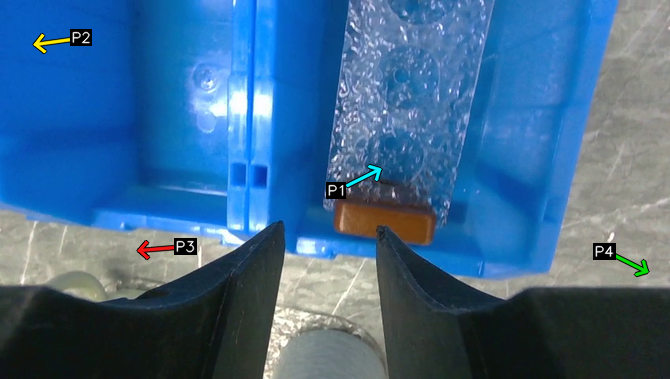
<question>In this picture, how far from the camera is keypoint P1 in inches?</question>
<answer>8.0 in</answer>
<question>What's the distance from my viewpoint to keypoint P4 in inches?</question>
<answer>10.7 in</answer>
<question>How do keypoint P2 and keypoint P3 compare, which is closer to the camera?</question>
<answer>keypoint P2</answer>
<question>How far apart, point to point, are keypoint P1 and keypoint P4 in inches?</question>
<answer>9.7 in</answer>
